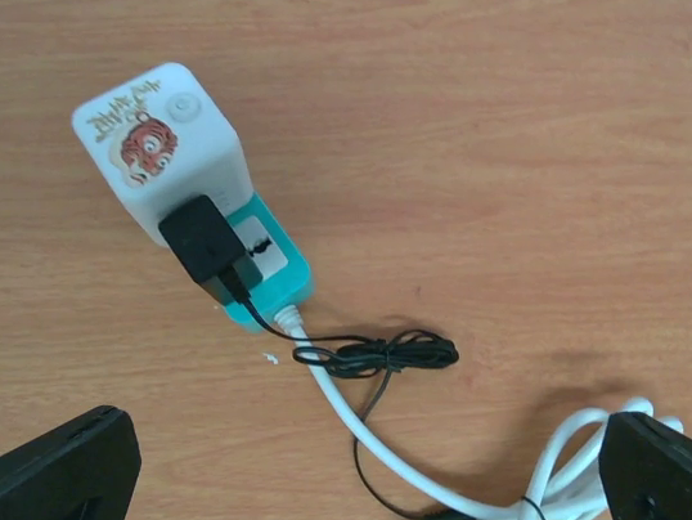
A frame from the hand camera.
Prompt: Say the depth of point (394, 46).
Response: 33.8cm

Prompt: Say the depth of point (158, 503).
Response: 26.2cm

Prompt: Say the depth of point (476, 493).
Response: 26.3cm

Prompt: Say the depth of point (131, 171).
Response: 21.1cm

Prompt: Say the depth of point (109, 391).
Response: 27.7cm

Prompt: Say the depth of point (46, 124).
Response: 32.1cm

